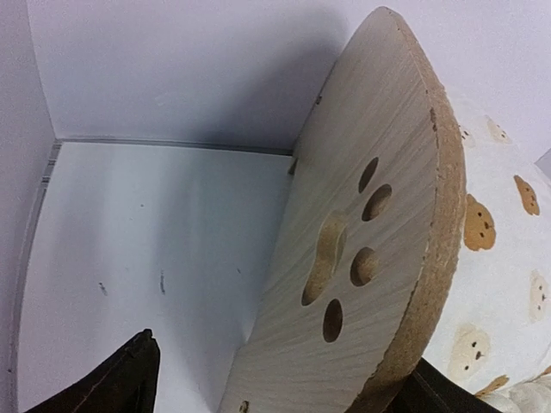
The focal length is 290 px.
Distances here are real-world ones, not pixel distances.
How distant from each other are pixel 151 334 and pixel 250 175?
24.0cm

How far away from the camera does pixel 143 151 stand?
37.2 centimetres

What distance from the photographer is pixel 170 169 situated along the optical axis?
0.369m

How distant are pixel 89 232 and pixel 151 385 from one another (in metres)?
0.256

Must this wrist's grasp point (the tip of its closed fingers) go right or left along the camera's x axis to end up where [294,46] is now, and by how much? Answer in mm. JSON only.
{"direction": "right", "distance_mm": 31}

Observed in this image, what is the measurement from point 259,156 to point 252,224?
0.116 meters

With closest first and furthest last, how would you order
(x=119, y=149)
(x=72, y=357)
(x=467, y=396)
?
1. (x=467, y=396)
2. (x=72, y=357)
3. (x=119, y=149)

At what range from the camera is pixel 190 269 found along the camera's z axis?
0.302m

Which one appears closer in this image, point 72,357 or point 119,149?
point 72,357

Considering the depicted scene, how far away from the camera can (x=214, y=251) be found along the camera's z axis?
322mm

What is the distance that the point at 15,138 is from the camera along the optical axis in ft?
0.756

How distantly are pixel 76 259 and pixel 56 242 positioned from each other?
1.36 inches

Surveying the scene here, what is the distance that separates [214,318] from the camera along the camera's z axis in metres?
0.280

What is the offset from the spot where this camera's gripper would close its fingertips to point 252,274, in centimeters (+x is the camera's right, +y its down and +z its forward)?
(-1.6, 2.7, 22.6)

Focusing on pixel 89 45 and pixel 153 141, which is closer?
pixel 89 45

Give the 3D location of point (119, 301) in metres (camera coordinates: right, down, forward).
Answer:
(-0.150, 0.101, 0.260)

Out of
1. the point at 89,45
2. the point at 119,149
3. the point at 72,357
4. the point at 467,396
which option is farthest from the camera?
the point at 119,149

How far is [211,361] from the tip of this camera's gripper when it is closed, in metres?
0.198

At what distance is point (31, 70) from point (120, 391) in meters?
0.348

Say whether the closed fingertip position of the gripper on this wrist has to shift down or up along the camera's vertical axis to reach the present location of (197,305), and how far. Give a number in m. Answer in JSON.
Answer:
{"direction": "down", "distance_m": 0.054}

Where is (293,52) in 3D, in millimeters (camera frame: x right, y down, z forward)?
(30, -174, 312)

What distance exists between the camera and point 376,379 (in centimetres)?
6.1

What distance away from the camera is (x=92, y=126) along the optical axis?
1.120 ft

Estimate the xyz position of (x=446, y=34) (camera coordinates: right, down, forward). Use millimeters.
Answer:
(240, -224, 298)

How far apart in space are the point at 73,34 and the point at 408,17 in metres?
0.385

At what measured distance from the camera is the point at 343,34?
296mm

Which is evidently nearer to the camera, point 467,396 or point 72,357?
point 467,396
